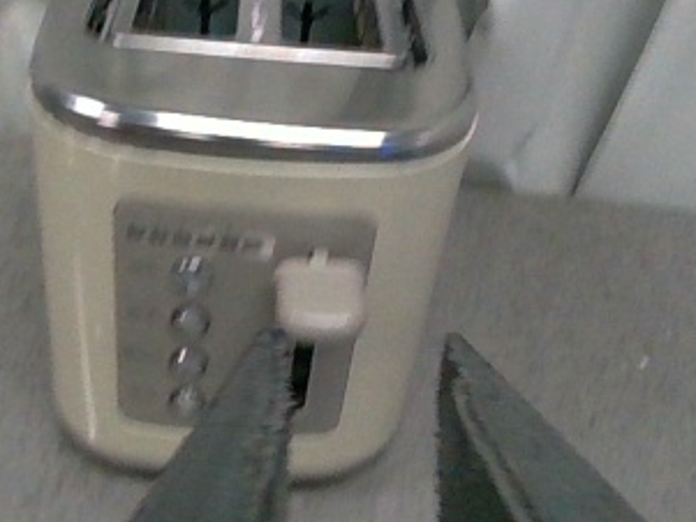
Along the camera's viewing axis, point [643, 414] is 18.2 in out.
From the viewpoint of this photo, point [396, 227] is 11.7 in away.
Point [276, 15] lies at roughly 12.9 in from the camera.
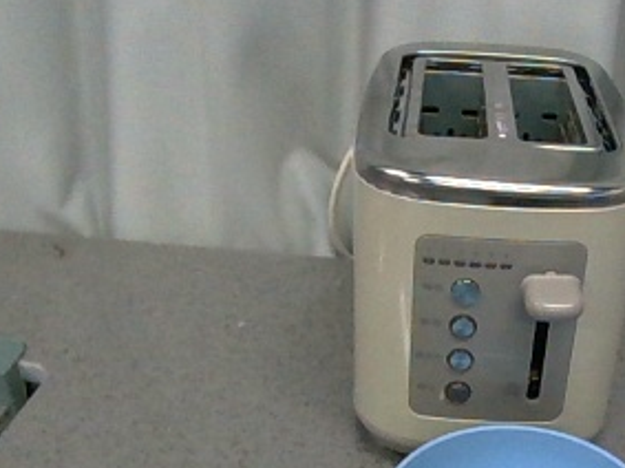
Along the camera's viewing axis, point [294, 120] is 28.4 in out.
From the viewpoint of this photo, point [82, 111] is 30.1 in away.
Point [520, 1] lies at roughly 24.6 in from the camera.
